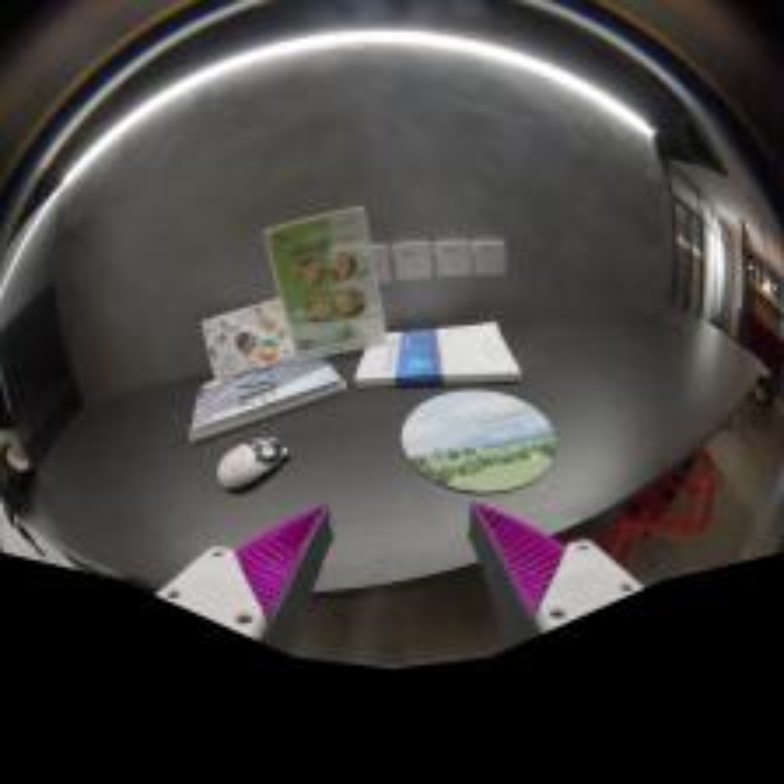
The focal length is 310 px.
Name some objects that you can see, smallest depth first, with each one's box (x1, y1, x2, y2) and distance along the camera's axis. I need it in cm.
- white computer mouse: [217, 438, 287, 490], 34.7 cm
- round landscape mouse pad: [402, 392, 556, 494], 39.4 cm
- spiral notebook: [189, 360, 346, 441], 51.8 cm
- green photo sign: [266, 206, 385, 357], 59.2 cm
- white paper stack: [354, 322, 522, 388], 60.1 cm
- white patterned card: [203, 301, 294, 378], 65.6 cm
- white wall socket: [371, 245, 392, 284], 66.4 cm
- white wall socket: [392, 242, 434, 280], 68.5 cm
- white wall socket: [434, 238, 472, 276], 69.5 cm
- white wall socket: [472, 238, 508, 276], 70.8 cm

